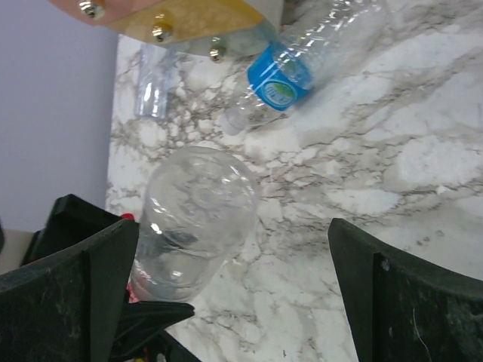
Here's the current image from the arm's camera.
**Question:** Which way should I push the bottle at [303, 58] to get it closer to the shiny knob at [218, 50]: left or right, from the camera's view?
A: left
B: right
**Answer:** A: left

**Question:** If your gaze crosses the photo side to side and lands on the bottle at [303, 58] earlier than the shiny knob, which edge is it heading toward, right or left?
A: right
B: left
**Answer:** B: left

